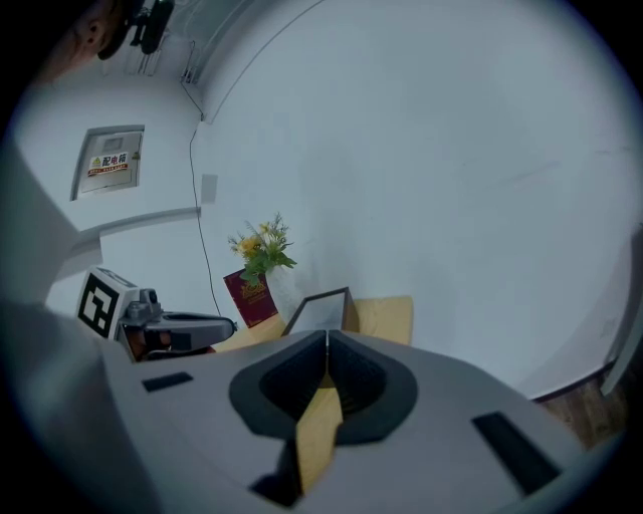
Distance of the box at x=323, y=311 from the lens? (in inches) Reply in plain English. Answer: Along the camera's viewing axis, the box at x=323, y=311 is 15.2in out.
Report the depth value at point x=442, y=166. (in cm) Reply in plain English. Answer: Point x=442, y=166 sits 26.8cm from the camera.
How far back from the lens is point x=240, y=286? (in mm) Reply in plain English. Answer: Seen from the camera, point x=240, y=286 lies at a depth of 533mm.
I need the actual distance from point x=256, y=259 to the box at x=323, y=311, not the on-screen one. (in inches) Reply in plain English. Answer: The estimated distance from the box at x=323, y=311 to point x=256, y=259 is 8.6in.
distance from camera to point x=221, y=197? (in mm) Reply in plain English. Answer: Point x=221, y=197 appears at a camera distance of 836mm.
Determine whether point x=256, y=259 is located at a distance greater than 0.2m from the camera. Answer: yes
